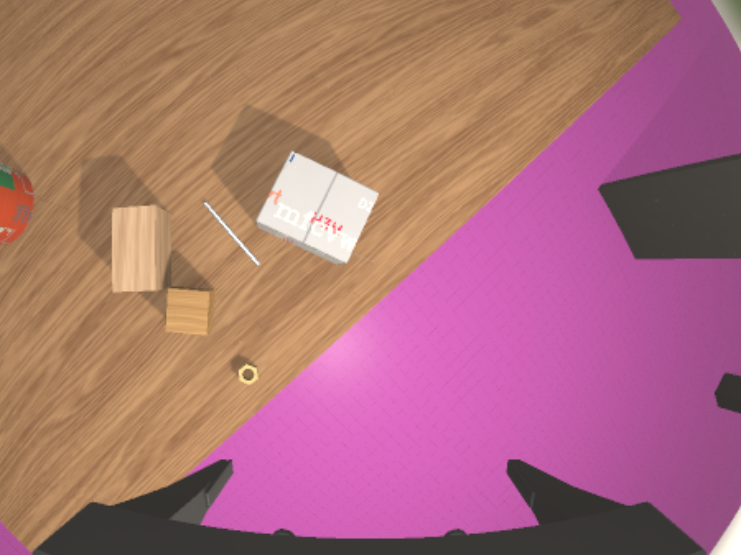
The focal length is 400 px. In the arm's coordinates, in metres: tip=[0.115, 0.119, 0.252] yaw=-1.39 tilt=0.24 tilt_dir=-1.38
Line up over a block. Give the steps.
Block: pixel (140, 249)
Going straight down, the gripper lands at: (308, 349)
Gap right in the image ≈ -0.131 m
Gap up in the image ≈ 0.087 m
Image right, in the arm's axes = (cos(yaw), sin(yaw)) = (cos(-1.39), sin(-1.39)) = (0.180, -0.984)
Image up, in the arm's axes = (-sin(yaw), cos(yaw)) = (0.984, 0.180)
Move = gap right · image right + gap up · image up = -0.131 · (0.180, -0.984) + 0.087 · (0.984, 0.180) = (0.062, 0.145) m
Goal = tip + move = (0.115, 0.119) + (0.062, 0.145) = (0.177, 0.264) m
Length of the move = √(0.062² + 0.145²) = 0.158 m
Lined up already (within 0.02 m)? 0.158 ≥ 0.02, so no
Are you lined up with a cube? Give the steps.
Cube: pixel (190, 310)
Going straight down, the gripper lands at: (308, 349)
Gap right in the image ≈ -0.096 m
Gap up in the image ≈ 0.040 m
Image right, in the arm's axes = (cos(yaw), sin(yaw)) = (cos(-1.39), sin(-1.39)) = (0.180, -0.984)
Image up, in the arm's axes = (-sin(yaw), cos(yaw)) = (0.984, 0.180)
Move = gap right · image right + gap up · image up = -0.096 · (0.180, -0.984) + 0.040 · (0.984, 0.180) = (0.022, 0.102) m
Goal = tip + move = (0.115, 0.119) + (0.022, 0.102) = (0.137, 0.221) m
Length of the move = √(0.022² + 0.102²) = 0.104 m
Lined up (within 0.02 m)? 0.104 ≥ 0.02, so no
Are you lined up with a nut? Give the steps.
Nut: pixel (244, 377)
Going straight down, the gripper lands at: (308, 349)
Gap right in the image ≈ -0.058 m
Gap up in the image ≈ -0.022 m
Image right, in the arm's axes = (cos(yaw), sin(yaw)) = (cos(-1.39), sin(-1.39)) = (0.180, -0.984)
Image up, in the arm's axes = (-sin(yaw), cos(yaw)) = (0.984, 0.180)
Move = gap right · image right + gap up · image up = -0.058 · (0.180, -0.984) + (-0.022) · (0.984, 0.180) = (-0.032, 0.053) m
Goal = tip + move = (0.115, 0.119) + (-0.032, 0.053) = (0.083, 0.172) m
Length of the move = √((-0.032)² + 0.053²) = 0.062 m
Lined up (within 0.02 m)? 0.062 ≥ 0.02, so no
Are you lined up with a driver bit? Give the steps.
Driver bit: pixel (231, 233)
Going straight down, the gripper lands at: (308, 349)
Gap right in the image ≈ -0.066 m
Gap up in the image ≈ 0.102 m
Image right, in the arm's axes = (cos(yaw), sin(yaw)) = (cos(-1.39), sin(-1.39)) = (0.180, -0.984)
Image up, in the arm's axes = (-sin(yaw), cos(yaw)) = (0.984, 0.180)
Move = gap right · image right + gap up · image up = -0.066 · (0.180, -0.984) + 0.102 · (0.984, 0.180) = (0.088, 0.083) m
Goal = tip + move = (0.115, 0.119) + (0.088, 0.083) = (0.203, 0.202) m
Length of the move = √(0.088² + 0.083²) = 0.121 m
Lined up (within 0.02 m)? 0.121 ≥ 0.02, so no
